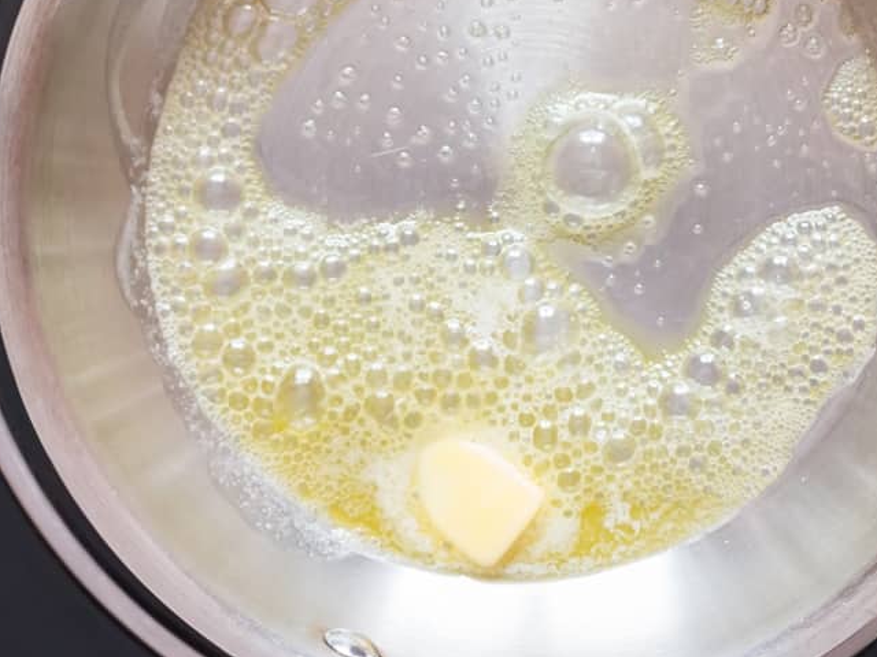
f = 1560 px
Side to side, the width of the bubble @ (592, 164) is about 1.9 cm.
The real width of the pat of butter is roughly 2.8 cm.
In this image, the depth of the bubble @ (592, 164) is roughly 34.4 cm.
